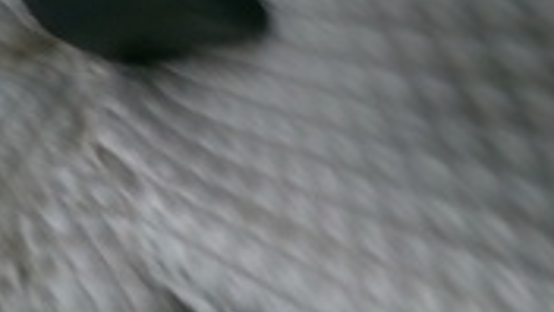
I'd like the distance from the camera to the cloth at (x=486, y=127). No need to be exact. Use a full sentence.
The camera is separated from the cloth at (x=486, y=127) by 2 inches.
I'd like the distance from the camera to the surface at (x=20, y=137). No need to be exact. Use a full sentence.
The camera is separated from the surface at (x=20, y=137) by 3 inches.
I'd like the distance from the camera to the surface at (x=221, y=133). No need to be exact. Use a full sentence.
The camera is separated from the surface at (x=221, y=133) by 3 inches.
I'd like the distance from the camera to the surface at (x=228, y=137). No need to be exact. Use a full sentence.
The camera is separated from the surface at (x=228, y=137) by 3 inches.
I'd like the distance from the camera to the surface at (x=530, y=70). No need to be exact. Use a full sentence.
The camera is separated from the surface at (x=530, y=70) by 2 inches.
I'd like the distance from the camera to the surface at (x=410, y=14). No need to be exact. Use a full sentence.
The camera is separated from the surface at (x=410, y=14) by 2 inches.
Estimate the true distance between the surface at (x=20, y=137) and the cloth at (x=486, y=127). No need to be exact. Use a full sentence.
The actual distance between the surface at (x=20, y=137) and the cloth at (x=486, y=127) is close to 2 inches.
